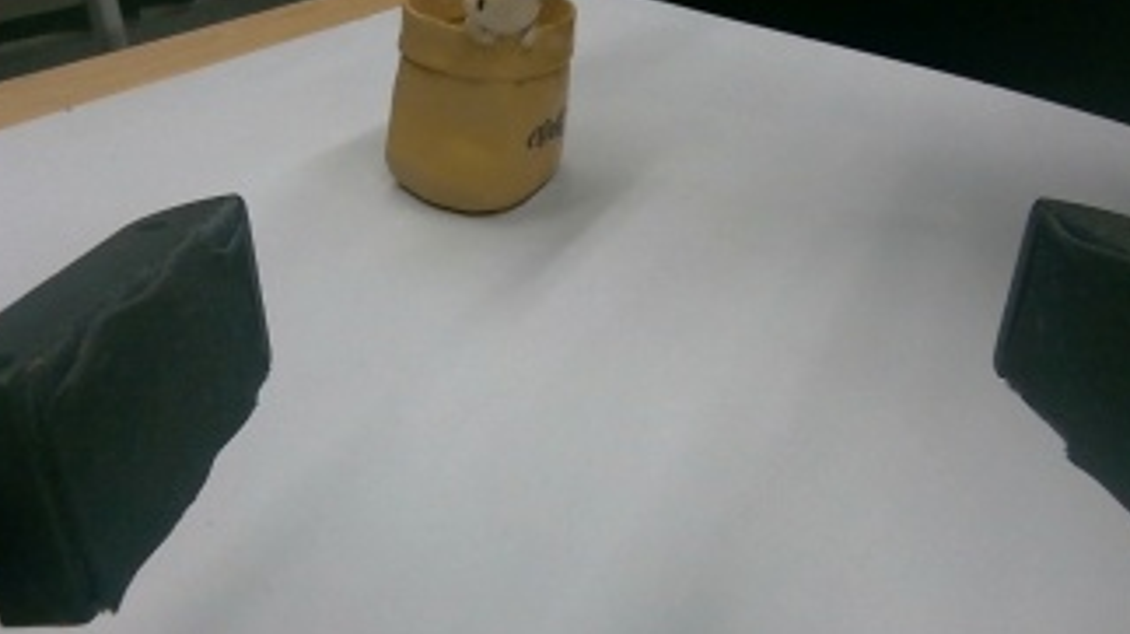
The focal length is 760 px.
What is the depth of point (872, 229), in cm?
34.9
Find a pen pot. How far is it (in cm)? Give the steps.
Position in the image: (477, 124)
Endpoints: (397, 87), (563, 108)
Span in pixels = √((563 − 397)² + (108 − 87)²) = 167 px
Real span ≈ 6.9 cm
Depth = focal length × real span / span in pixels = 760 × 6.9 / 167 = 31.4 cm
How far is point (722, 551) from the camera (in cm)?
20.0
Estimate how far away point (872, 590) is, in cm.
19.4
